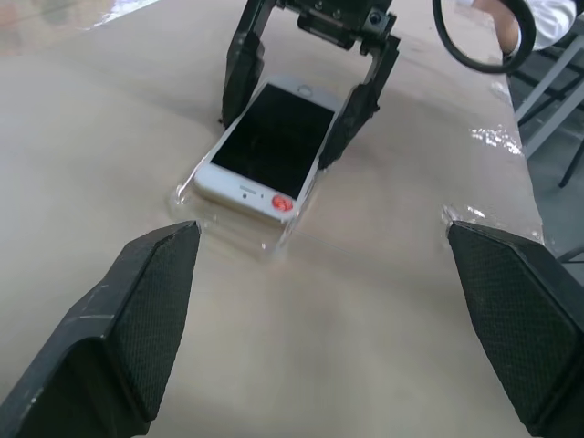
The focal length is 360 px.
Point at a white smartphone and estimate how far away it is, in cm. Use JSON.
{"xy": [260, 168], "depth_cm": 18.7}
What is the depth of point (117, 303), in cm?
5.9
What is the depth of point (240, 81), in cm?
20.2
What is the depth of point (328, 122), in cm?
22.9
